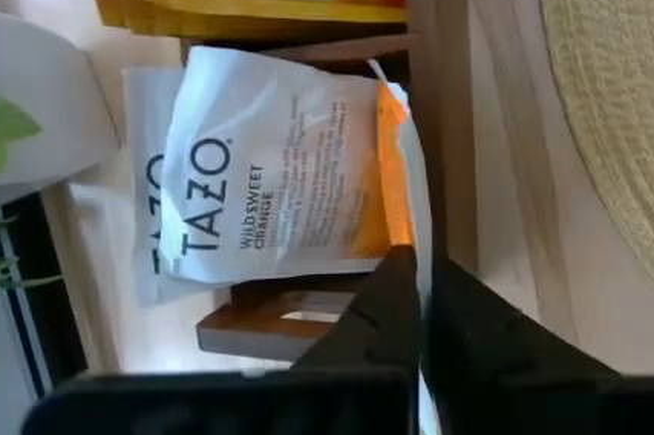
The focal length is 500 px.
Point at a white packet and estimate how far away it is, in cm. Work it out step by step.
Position in the image: (271, 189)
Endpoints: (274, 58), (274, 278)
Apparent size = 278 - 58 = 220 px
Real size ≈ 6.3 cm
Distance = focal length · real size / apparent size = 500 · 6.3 / 220 = 14.3 cm
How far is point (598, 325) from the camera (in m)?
0.169
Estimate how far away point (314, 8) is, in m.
0.126
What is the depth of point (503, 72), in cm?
16.6
